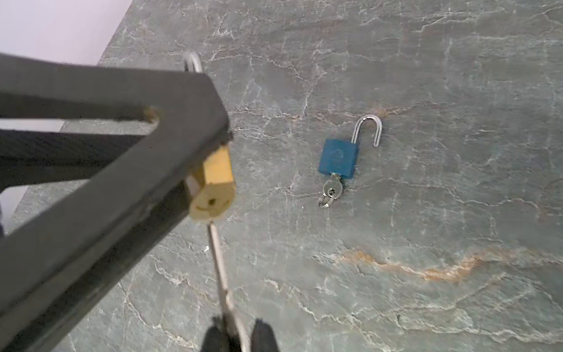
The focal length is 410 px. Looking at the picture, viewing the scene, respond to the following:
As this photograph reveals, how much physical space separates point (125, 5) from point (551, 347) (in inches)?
23.84

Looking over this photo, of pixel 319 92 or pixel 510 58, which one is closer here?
pixel 510 58

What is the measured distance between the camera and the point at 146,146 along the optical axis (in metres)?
0.082

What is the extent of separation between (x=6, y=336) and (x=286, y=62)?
33.8 centimetres

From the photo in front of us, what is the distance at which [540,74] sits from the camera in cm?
27.4

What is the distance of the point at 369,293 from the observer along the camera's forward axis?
0.283 metres

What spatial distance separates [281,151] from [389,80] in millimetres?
101

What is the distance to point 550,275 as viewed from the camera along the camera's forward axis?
0.244 meters

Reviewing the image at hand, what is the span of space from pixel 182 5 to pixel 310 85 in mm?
238

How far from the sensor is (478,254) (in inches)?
10.30

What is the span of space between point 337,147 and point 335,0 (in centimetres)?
14.6

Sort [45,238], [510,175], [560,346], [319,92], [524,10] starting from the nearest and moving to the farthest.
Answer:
[45,238] < [560,346] < [510,175] < [524,10] < [319,92]

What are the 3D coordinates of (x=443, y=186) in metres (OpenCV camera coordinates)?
(0.103, 0.004, 0.281)

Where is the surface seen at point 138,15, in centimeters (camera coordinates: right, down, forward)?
(-20.0, -21.2, 52.6)

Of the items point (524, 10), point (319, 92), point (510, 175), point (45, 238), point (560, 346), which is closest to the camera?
point (45, 238)

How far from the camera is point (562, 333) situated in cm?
23.6

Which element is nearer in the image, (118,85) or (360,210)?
(118,85)

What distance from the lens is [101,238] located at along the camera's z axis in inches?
2.91

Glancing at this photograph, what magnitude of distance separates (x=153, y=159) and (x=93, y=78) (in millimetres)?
22

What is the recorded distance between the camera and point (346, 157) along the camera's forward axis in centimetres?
30.9

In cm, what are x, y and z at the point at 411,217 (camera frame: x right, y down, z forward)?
(8.3, 2.3, 28.5)

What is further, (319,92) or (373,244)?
(319,92)

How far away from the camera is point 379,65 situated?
0.329 metres
